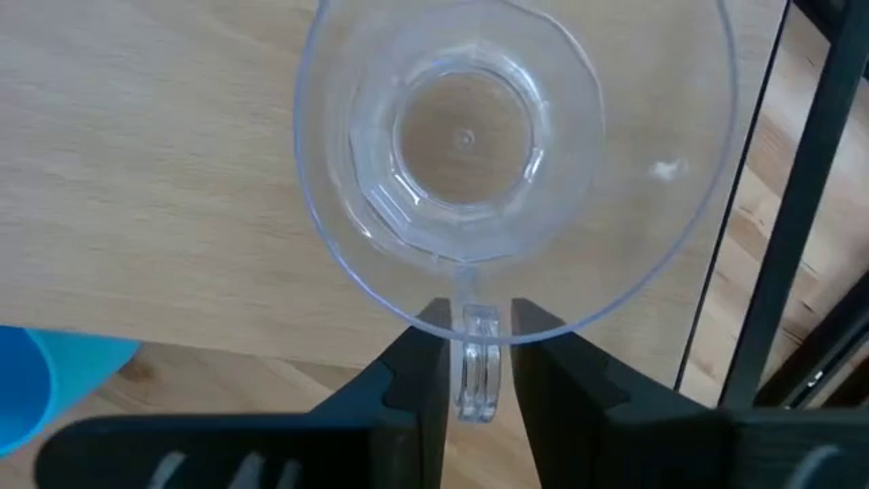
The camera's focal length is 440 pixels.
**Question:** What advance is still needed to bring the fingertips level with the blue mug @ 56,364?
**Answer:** 8.3 centimetres.

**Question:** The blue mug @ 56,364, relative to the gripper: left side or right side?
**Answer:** Left.

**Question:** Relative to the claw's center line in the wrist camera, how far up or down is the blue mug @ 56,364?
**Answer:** Down 7.3 centimetres.

